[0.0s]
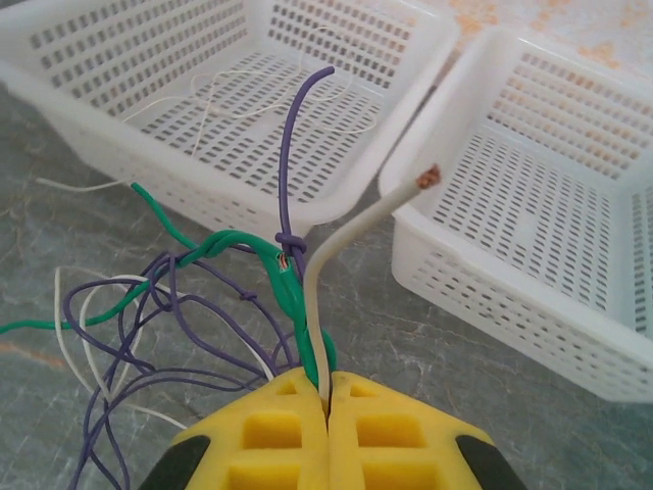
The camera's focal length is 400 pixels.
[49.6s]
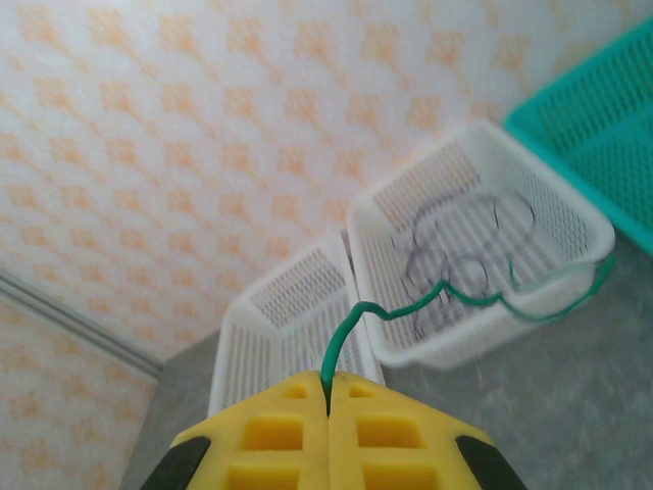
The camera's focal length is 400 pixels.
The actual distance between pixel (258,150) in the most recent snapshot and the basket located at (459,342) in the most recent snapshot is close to 0.434 metres.
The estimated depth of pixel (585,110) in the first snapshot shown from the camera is 0.436 metres.
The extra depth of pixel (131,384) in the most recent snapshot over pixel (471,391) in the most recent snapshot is 0.494 metres.
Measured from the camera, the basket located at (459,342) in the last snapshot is 0.408 metres away.
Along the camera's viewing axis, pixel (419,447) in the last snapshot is 0.064 metres out.
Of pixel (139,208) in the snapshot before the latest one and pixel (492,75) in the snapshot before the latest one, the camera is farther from pixel (492,75) in the snapshot before the latest one.
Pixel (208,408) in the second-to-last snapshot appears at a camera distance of 0.238 metres.
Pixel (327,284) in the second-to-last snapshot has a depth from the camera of 0.308 metres.
